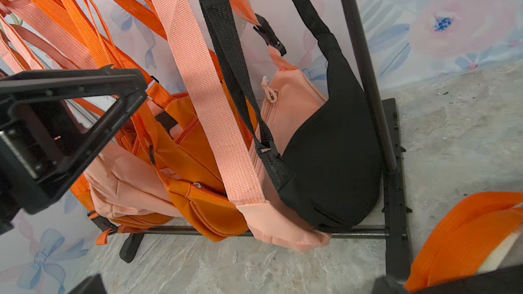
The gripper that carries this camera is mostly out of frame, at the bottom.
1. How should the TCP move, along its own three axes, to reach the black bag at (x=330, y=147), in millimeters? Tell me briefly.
Shift 124 mm right, 102 mm down and 288 mm forward.
